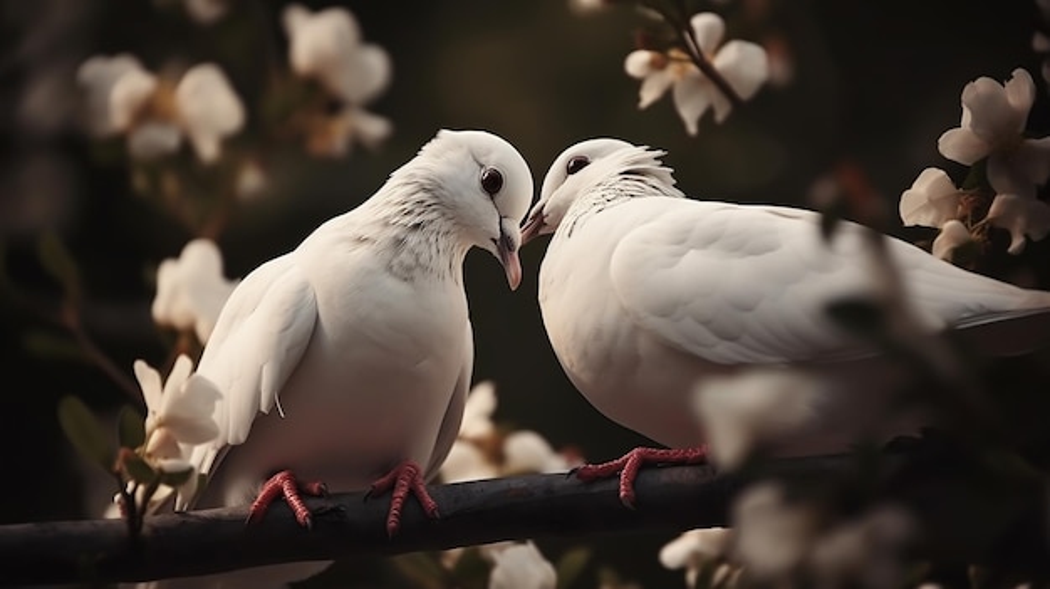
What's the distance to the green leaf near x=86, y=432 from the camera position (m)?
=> 0.851
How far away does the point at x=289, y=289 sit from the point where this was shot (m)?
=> 1.005
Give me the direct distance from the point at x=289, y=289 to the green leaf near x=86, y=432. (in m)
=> 0.172
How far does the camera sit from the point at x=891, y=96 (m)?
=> 1.200
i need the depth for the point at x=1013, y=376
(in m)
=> 0.657
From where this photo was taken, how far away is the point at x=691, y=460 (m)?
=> 0.929
